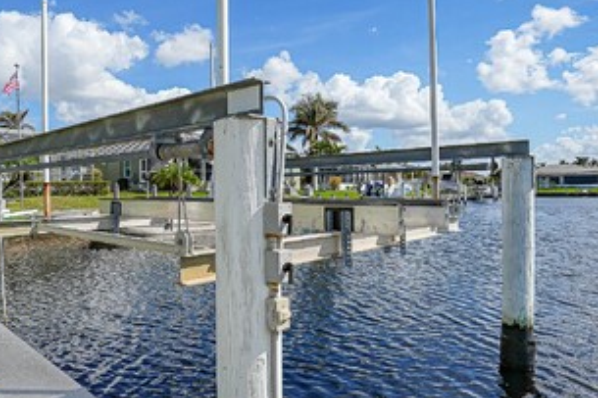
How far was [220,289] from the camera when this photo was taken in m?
3.51

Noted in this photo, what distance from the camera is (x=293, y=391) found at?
300 inches

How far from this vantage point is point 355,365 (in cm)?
876

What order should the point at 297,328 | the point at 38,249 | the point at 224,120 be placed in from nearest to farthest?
the point at 224,120, the point at 297,328, the point at 38,249

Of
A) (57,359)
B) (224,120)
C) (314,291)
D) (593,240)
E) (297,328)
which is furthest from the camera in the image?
(593,240)

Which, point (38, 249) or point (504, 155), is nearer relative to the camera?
point (504, 155)

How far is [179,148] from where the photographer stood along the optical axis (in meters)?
4.72

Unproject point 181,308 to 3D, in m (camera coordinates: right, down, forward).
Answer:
(-2.77, 2.53, 11.89)

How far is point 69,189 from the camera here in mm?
42638

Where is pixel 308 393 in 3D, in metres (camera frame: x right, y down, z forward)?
(0.09, 2.75, 7.58)

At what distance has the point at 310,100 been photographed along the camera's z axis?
5995 cm

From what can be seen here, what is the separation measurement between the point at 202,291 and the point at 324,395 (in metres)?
6.77

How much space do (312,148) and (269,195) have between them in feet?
169

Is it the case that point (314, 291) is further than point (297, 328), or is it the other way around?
point (314, 291)

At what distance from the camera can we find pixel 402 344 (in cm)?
998

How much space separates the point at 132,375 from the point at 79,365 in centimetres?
110

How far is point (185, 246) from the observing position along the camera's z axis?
4.83m

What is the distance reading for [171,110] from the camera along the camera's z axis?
13.2ft

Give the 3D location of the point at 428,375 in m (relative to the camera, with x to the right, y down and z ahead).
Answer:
(1.91, 2.70, 8.40)

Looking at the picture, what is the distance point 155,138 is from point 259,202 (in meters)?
1.44

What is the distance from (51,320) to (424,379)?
763cm

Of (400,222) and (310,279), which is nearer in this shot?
(400,222)

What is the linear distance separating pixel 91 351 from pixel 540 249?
1931 centimetres
